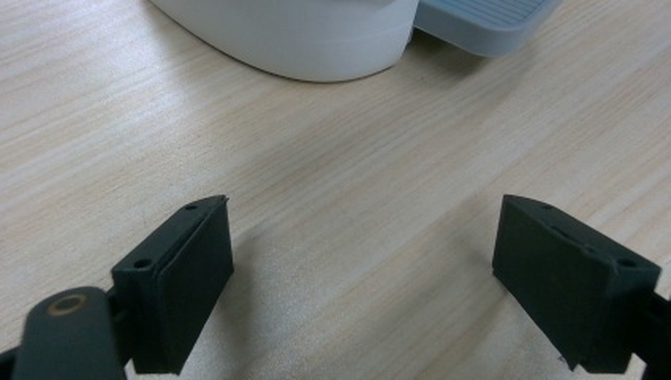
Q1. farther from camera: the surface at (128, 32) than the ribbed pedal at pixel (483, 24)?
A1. yep

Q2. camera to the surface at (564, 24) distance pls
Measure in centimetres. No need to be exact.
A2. approximately 16 cm

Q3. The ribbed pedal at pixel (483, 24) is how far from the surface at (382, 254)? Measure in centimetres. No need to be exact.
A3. approximately 8 cm

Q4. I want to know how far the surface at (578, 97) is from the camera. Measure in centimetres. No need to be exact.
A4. approximately 14 cm

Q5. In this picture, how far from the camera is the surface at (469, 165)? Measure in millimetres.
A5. approximately 124 mm

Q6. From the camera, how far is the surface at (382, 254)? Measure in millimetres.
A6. approximately 108 mm

